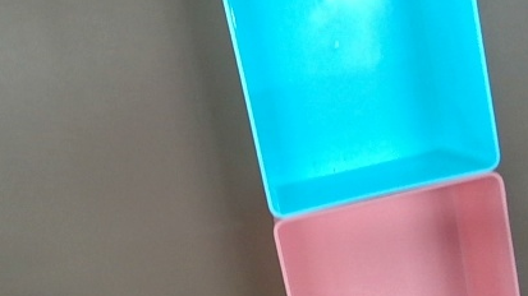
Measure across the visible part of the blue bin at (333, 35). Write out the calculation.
Actual span ≈ 25.4 cm
Endpoints: (237, 57), (474, 5)
Apparent span = √((474 - 237)² + (57 - 5)²) = 243 px
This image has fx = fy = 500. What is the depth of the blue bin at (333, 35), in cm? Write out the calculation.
Depth = focal length × actual span / apparent span = 500 × 25.4 / 243 = 52.3 cm
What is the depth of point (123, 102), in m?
0.588
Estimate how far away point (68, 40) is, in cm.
57.8
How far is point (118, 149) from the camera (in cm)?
59.6
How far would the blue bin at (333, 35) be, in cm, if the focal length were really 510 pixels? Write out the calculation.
Depth = focal length × actual span / apparent span = 510 × 25.4 / 243 = 53.3 cm
